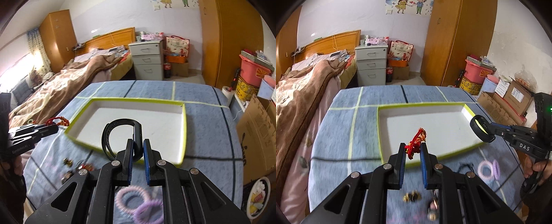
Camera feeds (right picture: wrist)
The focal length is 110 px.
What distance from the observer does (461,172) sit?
7.37 inches

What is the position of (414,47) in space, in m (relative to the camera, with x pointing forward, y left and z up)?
(1.452, -0.025, 1.177)

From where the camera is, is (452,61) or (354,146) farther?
(452,61)

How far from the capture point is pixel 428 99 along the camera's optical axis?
0.361m

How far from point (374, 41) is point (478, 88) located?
1.470 m

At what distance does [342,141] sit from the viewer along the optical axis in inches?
7.72

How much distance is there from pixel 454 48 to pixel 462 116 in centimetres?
91.5

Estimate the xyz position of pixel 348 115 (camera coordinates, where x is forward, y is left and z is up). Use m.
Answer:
(0.255, 0.176, 0.009)

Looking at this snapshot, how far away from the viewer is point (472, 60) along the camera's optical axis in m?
0.852

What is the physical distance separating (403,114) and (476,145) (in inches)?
8.16

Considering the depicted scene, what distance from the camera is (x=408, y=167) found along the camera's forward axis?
7.19 inches

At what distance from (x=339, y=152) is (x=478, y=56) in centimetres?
142.6

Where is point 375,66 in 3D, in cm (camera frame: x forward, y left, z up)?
(114.2, 46.1, 65.0)

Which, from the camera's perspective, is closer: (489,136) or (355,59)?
(489,136)

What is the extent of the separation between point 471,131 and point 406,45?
1533 millimetres

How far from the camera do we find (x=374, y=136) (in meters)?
0.223

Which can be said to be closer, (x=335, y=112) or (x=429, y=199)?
(x=429, y=199)

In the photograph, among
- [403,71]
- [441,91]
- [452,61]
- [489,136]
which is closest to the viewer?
[489,136]

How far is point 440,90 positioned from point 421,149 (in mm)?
377

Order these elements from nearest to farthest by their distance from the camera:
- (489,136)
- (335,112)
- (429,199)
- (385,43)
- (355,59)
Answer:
(429,199)
(489,136)
(335,112)
(355,59)
(385,43)

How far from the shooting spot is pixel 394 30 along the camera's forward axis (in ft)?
3.899

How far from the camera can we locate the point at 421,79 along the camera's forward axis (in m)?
1.757

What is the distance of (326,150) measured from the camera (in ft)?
0.549
